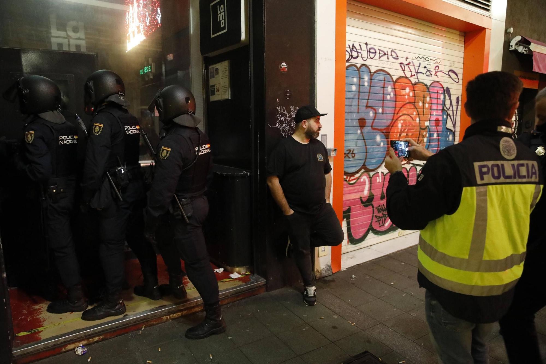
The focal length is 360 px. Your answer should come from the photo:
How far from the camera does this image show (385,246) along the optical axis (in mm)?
5594

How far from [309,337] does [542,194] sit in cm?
216

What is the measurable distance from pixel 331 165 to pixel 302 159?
81cm

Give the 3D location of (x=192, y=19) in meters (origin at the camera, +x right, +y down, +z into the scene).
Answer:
(-1.06, -2.13, 4.77)

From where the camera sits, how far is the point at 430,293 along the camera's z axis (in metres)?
2.02

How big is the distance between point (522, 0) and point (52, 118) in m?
8.27

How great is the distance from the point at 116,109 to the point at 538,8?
838 cm

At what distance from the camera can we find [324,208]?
13.0 feet

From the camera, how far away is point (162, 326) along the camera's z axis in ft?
11.3

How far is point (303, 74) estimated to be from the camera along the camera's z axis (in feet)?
13.5

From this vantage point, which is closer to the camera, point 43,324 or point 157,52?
point 43,324

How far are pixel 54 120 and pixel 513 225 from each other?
11.8ft

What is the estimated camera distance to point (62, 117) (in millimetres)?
3398

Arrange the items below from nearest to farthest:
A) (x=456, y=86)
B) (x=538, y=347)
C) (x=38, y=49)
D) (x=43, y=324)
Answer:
(x=538, y=347) → (x=43, y=324) → (x=38, y=49) → (x=456, y=86)

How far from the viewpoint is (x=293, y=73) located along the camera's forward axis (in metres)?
4.03

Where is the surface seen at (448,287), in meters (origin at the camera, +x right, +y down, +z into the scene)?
(0.91, 0.54, 1.89)

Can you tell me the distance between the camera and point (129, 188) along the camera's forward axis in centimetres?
342

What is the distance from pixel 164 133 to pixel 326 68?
2.06 meters

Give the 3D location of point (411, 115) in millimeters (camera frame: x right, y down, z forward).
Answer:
(2239, -1079, 5887)

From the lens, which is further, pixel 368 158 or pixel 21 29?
pixel 368 158

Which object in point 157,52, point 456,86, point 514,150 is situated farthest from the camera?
point 456,86

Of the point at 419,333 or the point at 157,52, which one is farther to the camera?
the point at 157,52

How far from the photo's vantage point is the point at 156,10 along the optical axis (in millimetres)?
4629
